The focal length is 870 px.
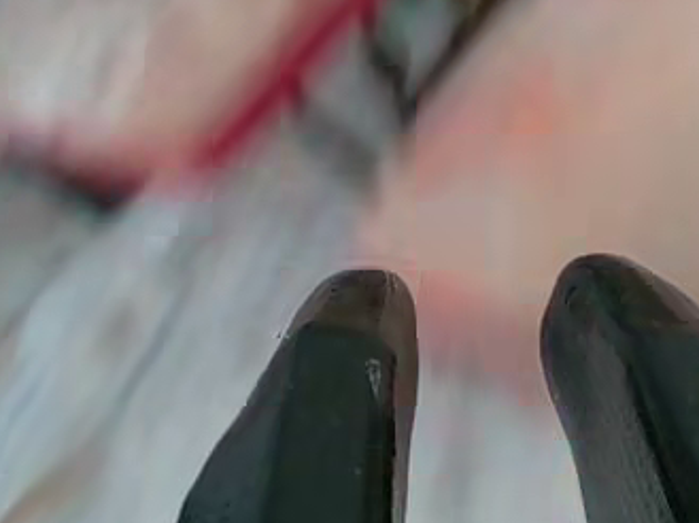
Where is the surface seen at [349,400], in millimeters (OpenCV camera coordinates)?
(0, 11, 68)

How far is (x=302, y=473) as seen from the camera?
6.3 centimetres

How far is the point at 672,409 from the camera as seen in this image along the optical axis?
66mm

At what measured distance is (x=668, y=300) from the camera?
0.267 feet

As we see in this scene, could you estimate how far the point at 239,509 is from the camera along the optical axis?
6.3 centimetres

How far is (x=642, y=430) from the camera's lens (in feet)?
0.215

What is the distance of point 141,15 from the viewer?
369 millimetres

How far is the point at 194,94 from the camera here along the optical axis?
286 mm

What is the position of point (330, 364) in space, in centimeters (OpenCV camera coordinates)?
(-0.1, 0.9, 7.3)

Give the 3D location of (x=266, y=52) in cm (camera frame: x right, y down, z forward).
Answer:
(-2.7, -7.0, 29.3)

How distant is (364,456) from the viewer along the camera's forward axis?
2.48 inches

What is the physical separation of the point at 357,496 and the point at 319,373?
0.014 metres

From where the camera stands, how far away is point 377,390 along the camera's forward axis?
0.069 metres
